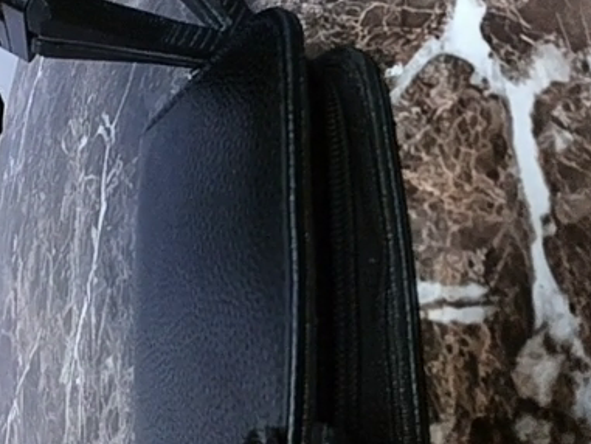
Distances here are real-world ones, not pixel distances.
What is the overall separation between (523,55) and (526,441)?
0.284 feet

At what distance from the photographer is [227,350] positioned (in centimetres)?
12.8

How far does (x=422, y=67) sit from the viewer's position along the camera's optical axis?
0.135 metres

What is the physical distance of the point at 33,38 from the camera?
15.8 centimetres

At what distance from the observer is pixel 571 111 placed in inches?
4.04

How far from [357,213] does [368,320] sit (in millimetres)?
25

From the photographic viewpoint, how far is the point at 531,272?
0.106 m

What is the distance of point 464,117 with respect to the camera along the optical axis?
0.123m

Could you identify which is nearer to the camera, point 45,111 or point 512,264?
point 512,264

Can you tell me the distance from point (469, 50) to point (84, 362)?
248mm

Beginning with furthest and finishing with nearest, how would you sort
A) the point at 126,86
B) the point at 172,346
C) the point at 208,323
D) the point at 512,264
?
the point at 126,86
the point at 172,346
the point at 208,323
the point at 512,264

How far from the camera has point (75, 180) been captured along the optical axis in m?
0.322

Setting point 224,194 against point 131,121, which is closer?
point 224,194

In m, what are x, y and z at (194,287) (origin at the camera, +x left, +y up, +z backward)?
(0.029, -0.019, -0.149)

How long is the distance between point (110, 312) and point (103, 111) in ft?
0.415

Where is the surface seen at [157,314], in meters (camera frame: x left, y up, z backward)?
(0.045, -0.031, -0.170)

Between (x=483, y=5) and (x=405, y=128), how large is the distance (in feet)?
0.126

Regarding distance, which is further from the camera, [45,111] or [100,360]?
[45,111]

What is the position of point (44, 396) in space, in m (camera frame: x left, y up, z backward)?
(0.167, -0.120, -0.318)

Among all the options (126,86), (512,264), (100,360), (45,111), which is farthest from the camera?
(45,111)

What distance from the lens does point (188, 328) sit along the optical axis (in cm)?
15.0

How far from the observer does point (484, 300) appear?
0.113 m
